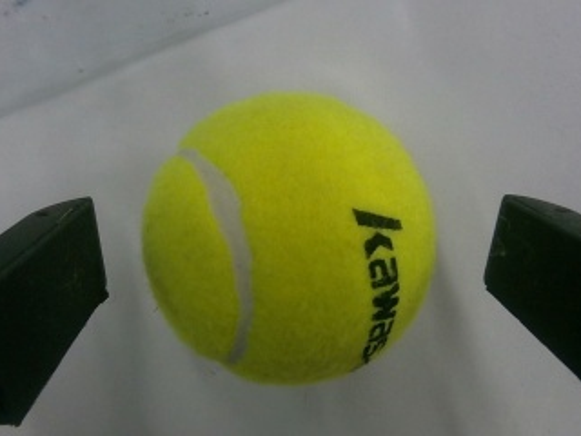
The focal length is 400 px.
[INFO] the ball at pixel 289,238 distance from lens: 0.068 metres
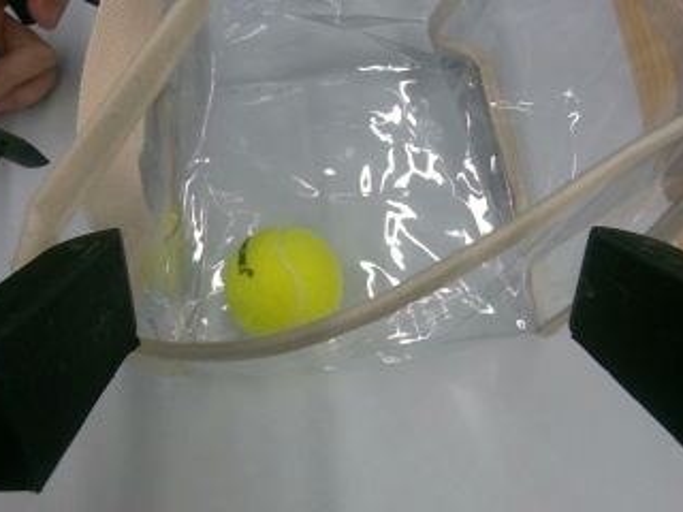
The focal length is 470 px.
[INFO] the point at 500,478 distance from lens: 0.296 metres
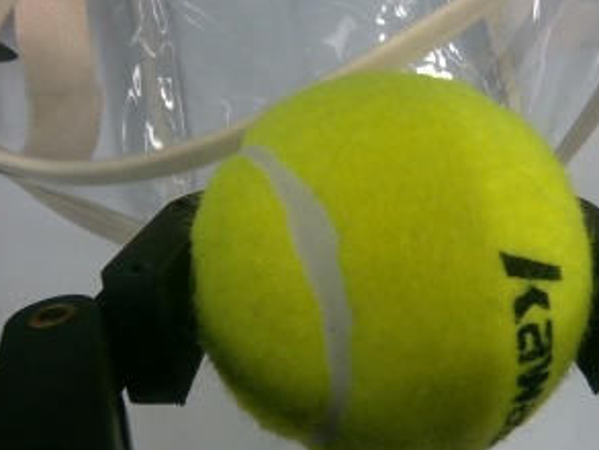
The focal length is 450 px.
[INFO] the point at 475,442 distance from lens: 0.063 metres
